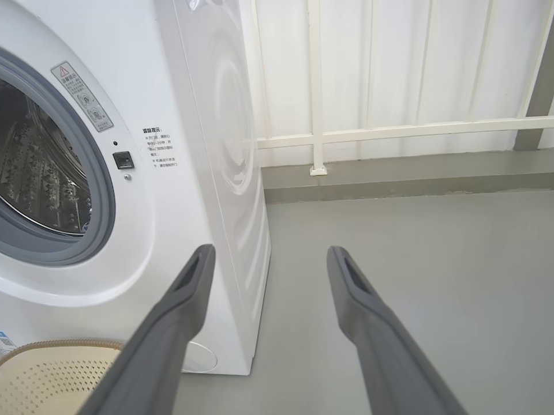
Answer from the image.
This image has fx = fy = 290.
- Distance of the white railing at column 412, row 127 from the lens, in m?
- 1.080 metres
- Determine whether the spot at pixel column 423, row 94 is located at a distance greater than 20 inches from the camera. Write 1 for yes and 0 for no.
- 1
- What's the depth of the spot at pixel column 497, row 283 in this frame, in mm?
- 677 millimetres
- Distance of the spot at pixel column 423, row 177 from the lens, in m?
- 1.067 metres
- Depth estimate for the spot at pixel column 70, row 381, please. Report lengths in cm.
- 53.3 centimetres
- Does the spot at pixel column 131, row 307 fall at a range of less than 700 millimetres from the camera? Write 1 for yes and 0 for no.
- 1
